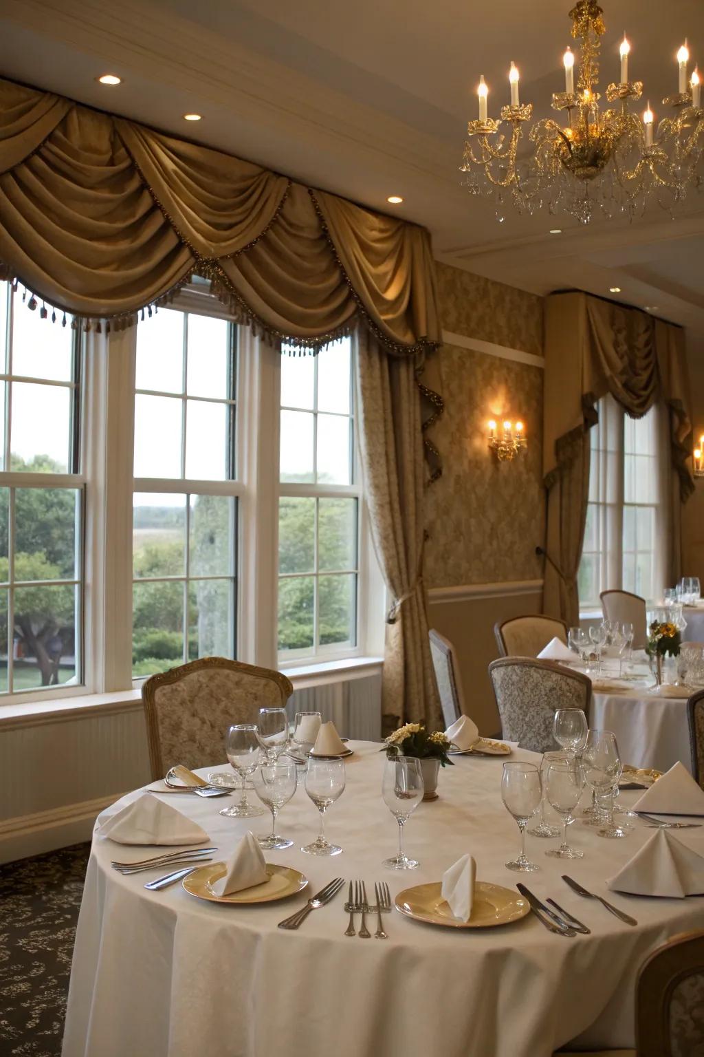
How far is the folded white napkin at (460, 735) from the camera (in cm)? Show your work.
Edge pixels: (451, 745), (475, 724)
Physical size ≈ 9.5 cm
Size in the image = √((475 - 451)² + (745 - 724)²) = 32 px
Focal length ≈ 980 px
Distance = focal length · physical size / size in the image = 980 · 9.5 / 32 = 290.9 cm
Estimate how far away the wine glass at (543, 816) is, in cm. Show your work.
Edge pixels: (549, 751), (543, 838)
Physical size ≈ 19.4 cm
Size in the image = √((549 - 543)² + (838 - 751)²) = 87 px
Distance = focal length · physical size / size in the image = 980 · 19.4 / 87 = 218.5 cm
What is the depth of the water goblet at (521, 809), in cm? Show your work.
Edge pixels: (521, 761), (521, 871)
Physical size ≈ 20.9 cm
Size in the image = 871 - 761 = 110 px
Distance = focal length · physical size / size in the image = 980 · 20.9 / 110 = 186.2 cm
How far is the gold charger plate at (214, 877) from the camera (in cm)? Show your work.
Edge pixels: (182, 882), (308, 886)
Physical size ≈ 23.8 cm
Size in the image = √((308 - 182)² + (886 - 882)²) = 126 px
Distance = focal length · physical size / size in the image = 980 · 23.8 / 126 = 185.1 cm
